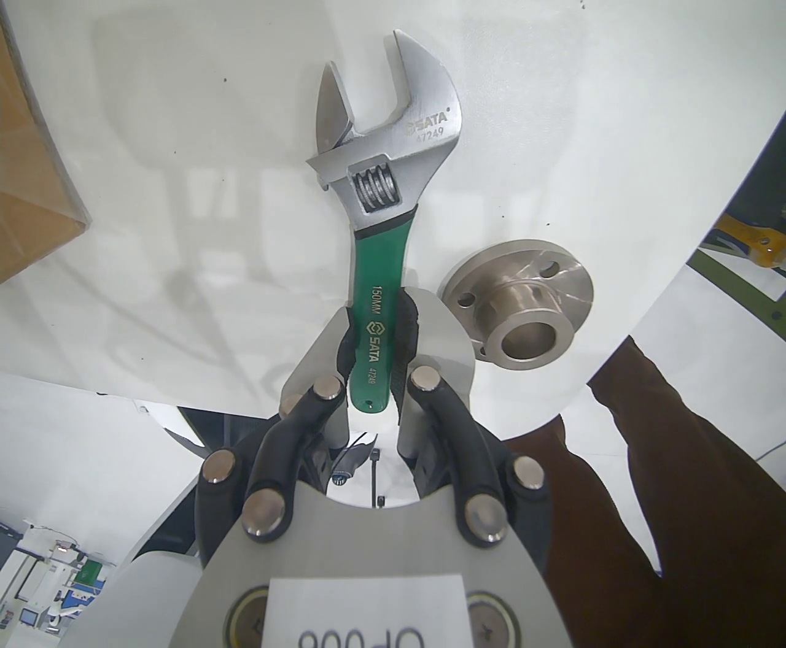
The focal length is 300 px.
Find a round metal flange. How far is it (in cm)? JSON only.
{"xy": [521, 305], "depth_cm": 9.7}
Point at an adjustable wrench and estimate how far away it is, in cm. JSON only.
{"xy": [384, 180], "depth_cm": 8.6}
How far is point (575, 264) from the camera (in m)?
0.099
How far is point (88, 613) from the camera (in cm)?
33.8
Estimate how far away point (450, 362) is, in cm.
9.0
